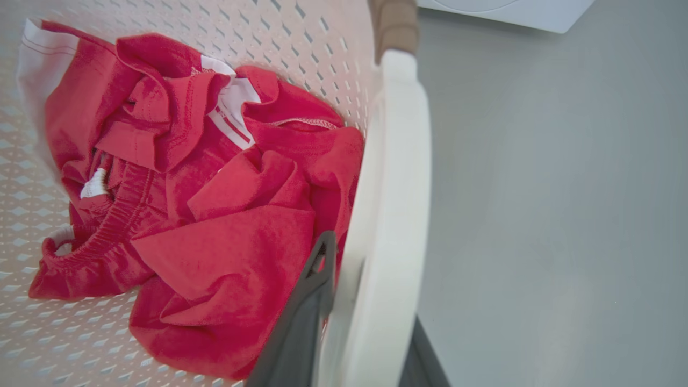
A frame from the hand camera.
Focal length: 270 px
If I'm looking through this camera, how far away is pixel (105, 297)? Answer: 185 mm
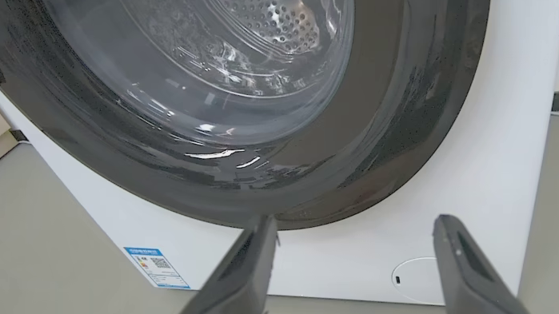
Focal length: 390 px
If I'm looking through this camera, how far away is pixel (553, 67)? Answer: 282 mm
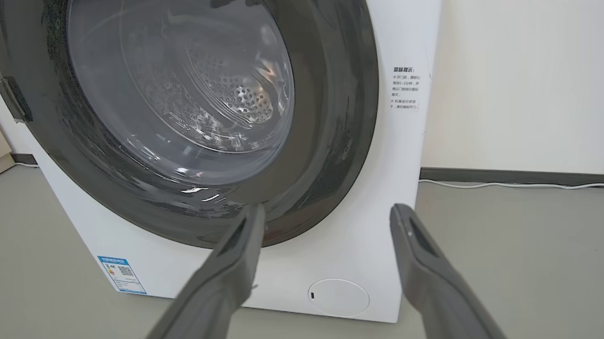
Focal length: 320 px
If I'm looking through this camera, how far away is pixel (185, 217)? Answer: 457 mm
